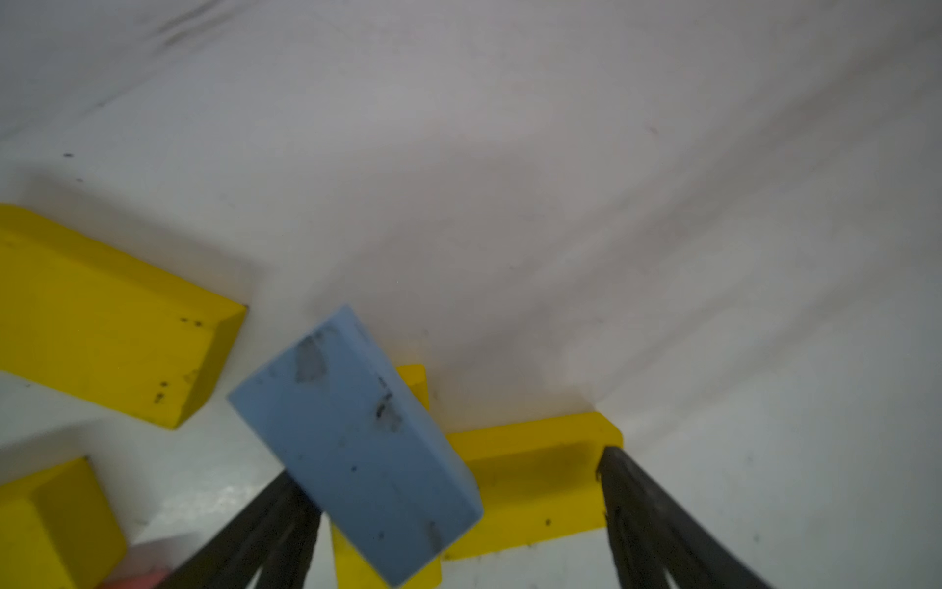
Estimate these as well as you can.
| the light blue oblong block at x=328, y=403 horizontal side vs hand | Left |
